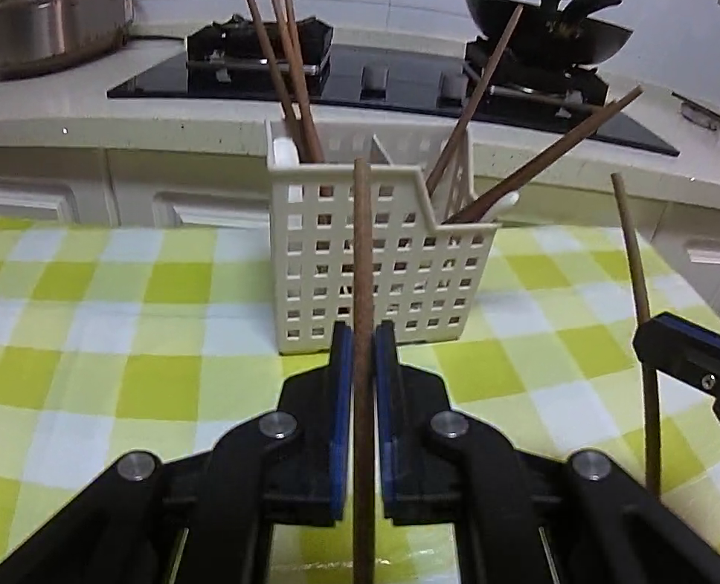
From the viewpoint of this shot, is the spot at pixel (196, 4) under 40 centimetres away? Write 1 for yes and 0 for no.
0
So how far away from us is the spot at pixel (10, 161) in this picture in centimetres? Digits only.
48.0
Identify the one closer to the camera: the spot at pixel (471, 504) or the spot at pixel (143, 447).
spot at pixel (471, 504)
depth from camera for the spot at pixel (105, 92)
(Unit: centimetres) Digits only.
50.8
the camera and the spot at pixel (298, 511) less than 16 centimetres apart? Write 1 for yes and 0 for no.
1
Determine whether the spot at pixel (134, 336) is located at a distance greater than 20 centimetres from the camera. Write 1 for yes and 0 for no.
1
